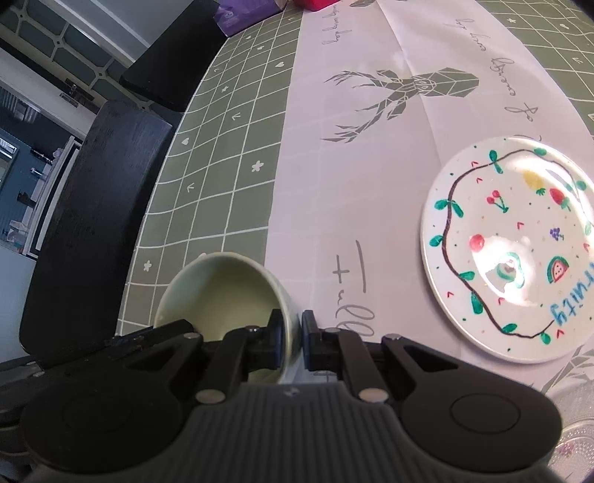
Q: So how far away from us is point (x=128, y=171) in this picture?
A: 374 millimetres
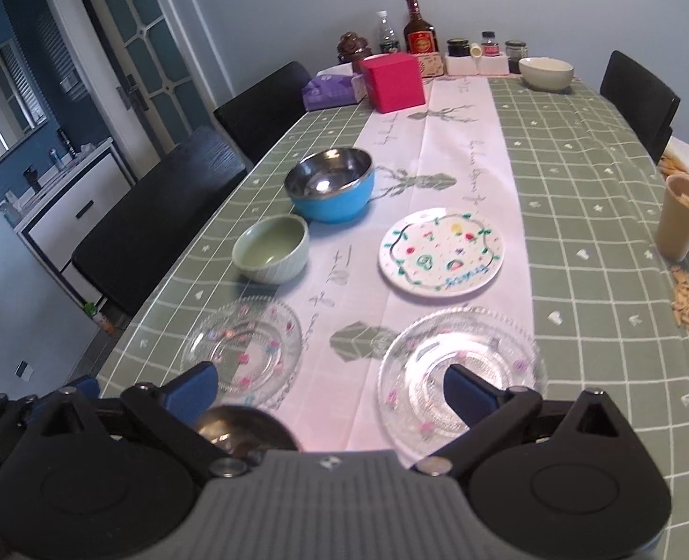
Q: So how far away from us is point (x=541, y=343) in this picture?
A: 291 millimetres
